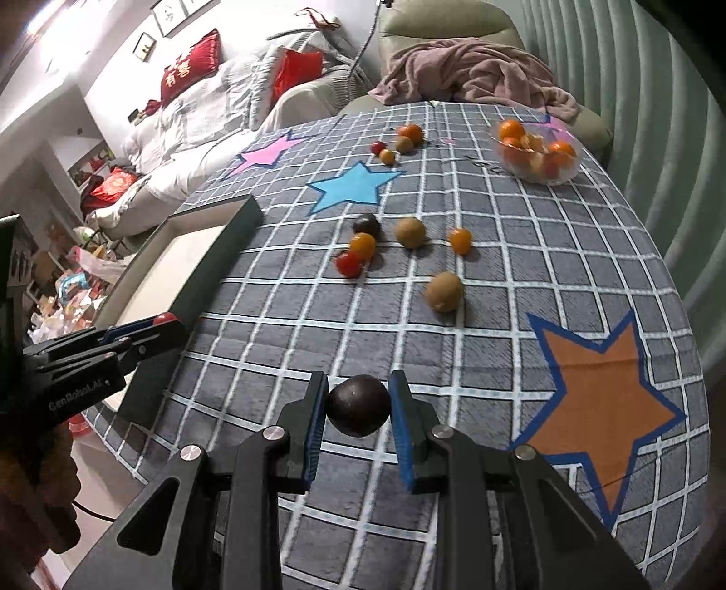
What's the camera depth reading for the checked tablecloth at (454, 363), in inches? Leave out the unit.
6.4
Checking: how far is the dark round fruit at (360, 405) from the point at (426, 165), in inches? Leave out the unit.
12.5
How much greater is the camera distance to the point at (426, 165) than to the dark round fruit at (360, 405), in inches? Leave out the unit.
8.2
Which of the point at (350, 493) and the point at (541, 343) is the camera farther from?
point at (541, 343)
I want to know how far the point at (567, 324) is from the checked tablecloth at (454, 363). Measure in inches. Leave out the unit.
3.6
Which is further into the scene, the point at (567, 324) or the point at (253, 360)?
point at (253, 360)
Between the point at (286, 344) and the point at (567, 381), which is at greater depth?
point at (286, 344)
